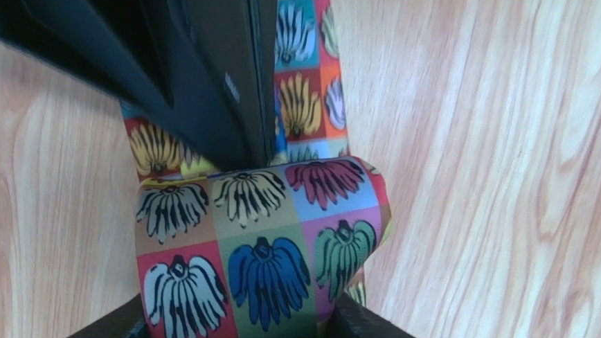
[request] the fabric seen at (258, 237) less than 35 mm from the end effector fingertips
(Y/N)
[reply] N
